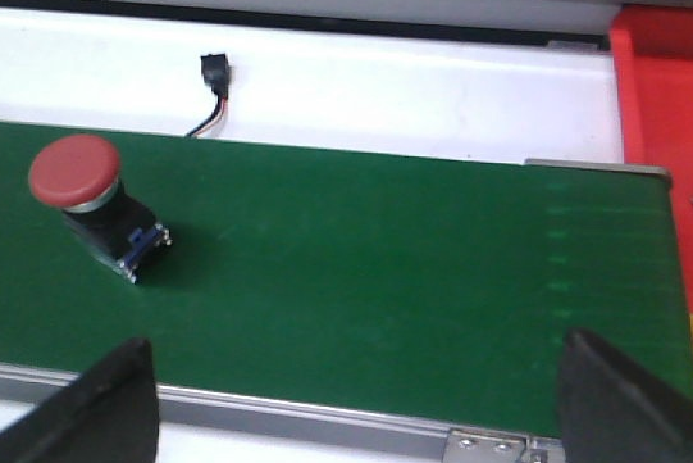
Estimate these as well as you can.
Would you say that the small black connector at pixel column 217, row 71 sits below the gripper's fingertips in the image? No
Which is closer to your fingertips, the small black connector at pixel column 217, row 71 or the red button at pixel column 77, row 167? The red button
